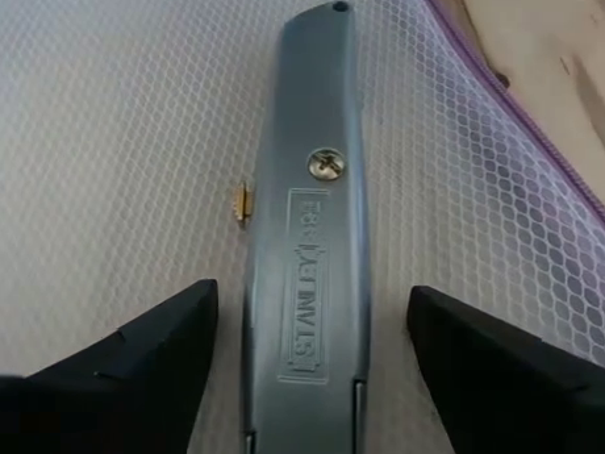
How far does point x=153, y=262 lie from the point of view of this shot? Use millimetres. 113 millimetres.
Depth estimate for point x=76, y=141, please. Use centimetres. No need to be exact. 13 centimetres.
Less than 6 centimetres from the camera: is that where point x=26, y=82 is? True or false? False.
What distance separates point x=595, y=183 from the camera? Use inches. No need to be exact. 5 inches.
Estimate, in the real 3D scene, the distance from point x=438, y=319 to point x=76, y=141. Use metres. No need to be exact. 0.12 metres.
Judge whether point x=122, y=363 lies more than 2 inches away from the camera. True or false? True.
